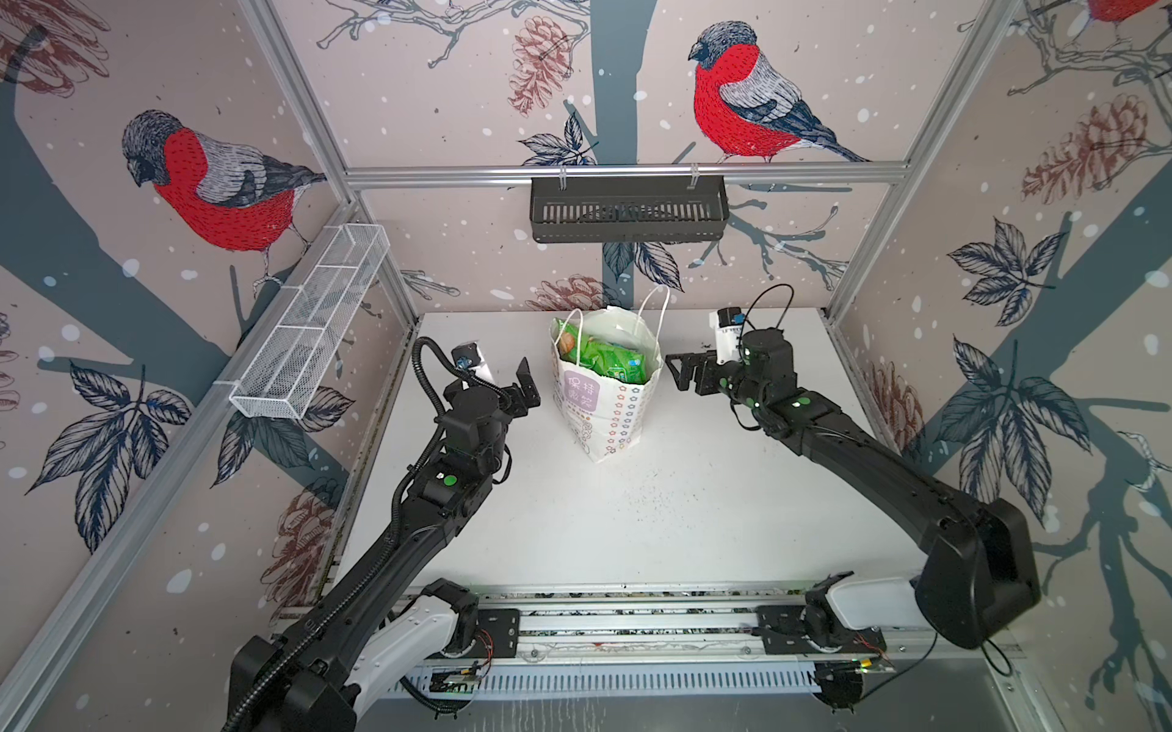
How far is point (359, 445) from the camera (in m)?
1.028
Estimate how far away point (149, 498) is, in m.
0.529
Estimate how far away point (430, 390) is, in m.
0.522
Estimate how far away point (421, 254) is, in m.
1.122
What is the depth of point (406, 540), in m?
0.486
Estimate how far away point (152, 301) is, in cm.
56.9
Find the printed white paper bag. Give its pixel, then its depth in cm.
(605, 380), 77.8 cm
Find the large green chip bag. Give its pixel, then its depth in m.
(574, 346), 0.845 m
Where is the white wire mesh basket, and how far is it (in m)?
(282, 377), 0.709 m
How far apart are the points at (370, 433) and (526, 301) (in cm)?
51.2
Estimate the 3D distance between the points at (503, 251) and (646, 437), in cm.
57.8
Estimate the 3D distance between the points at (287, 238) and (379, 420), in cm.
45.8
